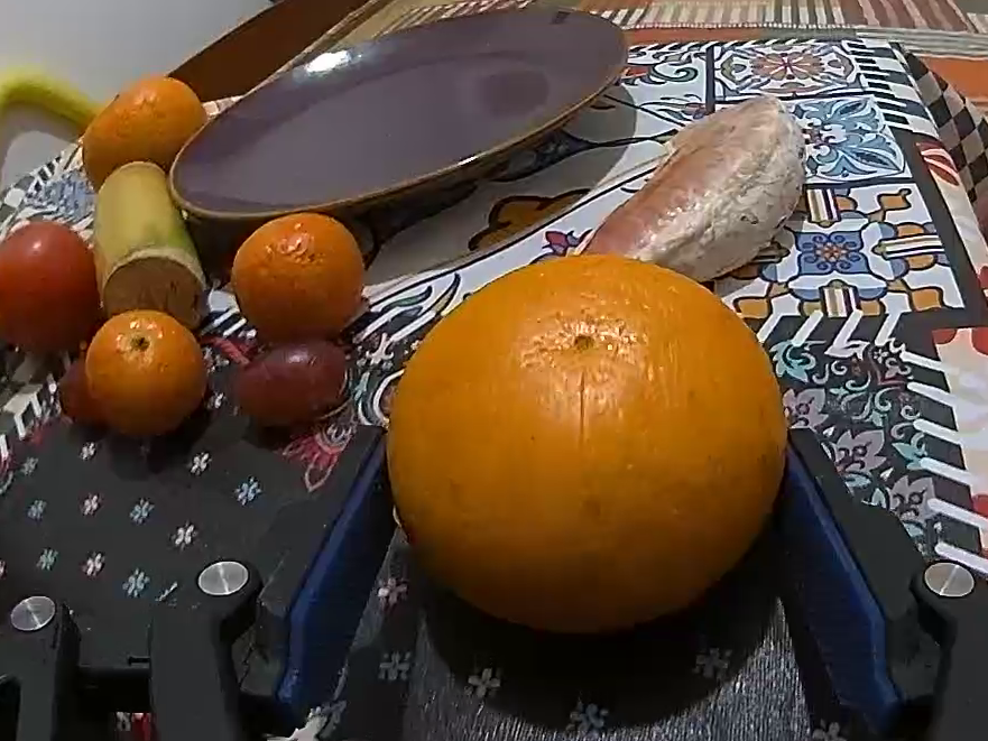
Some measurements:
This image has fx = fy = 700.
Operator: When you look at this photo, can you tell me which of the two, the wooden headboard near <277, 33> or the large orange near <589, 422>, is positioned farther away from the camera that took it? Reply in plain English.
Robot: Ranking the wooden headboard near <277, 33> and the large orange near <589, 422> by depth, the farther comes out as the wooden headboard.
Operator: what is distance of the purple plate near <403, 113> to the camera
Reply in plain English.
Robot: The camera sees the purple plate near <403, 113> at a depth of 285 mm.
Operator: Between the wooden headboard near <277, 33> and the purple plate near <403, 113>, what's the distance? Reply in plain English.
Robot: The distance separating the wooden headboard near <277, 33> and the purple plate near <403, 113> is roughly 953 mm.
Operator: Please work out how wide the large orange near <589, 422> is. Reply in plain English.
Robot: To fit around the large orange near <589, 422>, the fingers should spread 57 mm.
